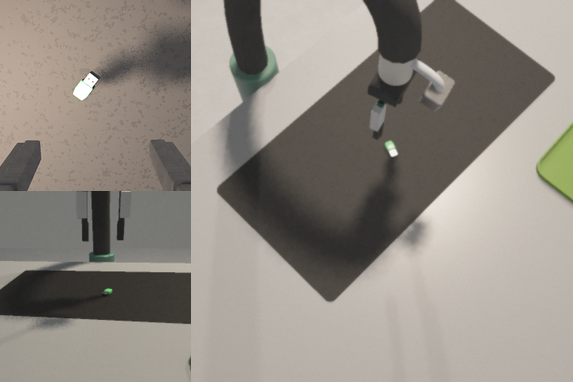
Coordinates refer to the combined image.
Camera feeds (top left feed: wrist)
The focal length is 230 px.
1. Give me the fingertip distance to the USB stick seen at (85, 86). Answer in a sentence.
Distance is 11.8 centimetres.
